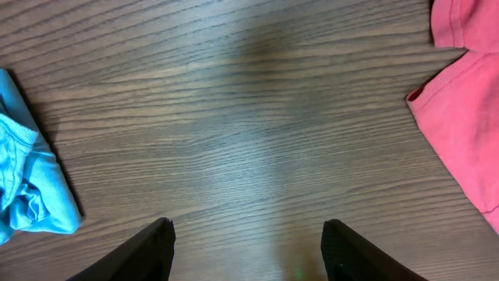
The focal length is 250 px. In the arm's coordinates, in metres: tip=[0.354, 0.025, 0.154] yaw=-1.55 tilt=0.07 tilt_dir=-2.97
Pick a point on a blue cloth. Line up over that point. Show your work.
Blue cloth: pixel (39, 209)
Going straight down, the gripper lands at: (246, 94)
Offset right in the picture ≈ -0.227 m
Offset up in the picture ≈ -0.121 m
Picture right, in the arm's axes = (cos(yaw), sin(yaw)) = (cos(-1.55), sin(-1.55)) = (0.021, -1.000)
Picture up, in the arm's axes = (-sin(yaw), cos(yaw)) = (1.000, 0.021)
Move = offset right × picture right + offset up × picture up = -0.227 × (0.021, -1.000) + (-0.121) × (1.000, 0.021) = (-0.126, 0.224) m
Target = tip + move = (0.354, 0.025) + (-0.126, 0.224) = (0.228, 0.249) m
Distance to move = √((-0.126)² + 0.224²) = 0.257 m
Lined up to begin with (within 0.02 m)? 0.257 ≥ 0.02, so no
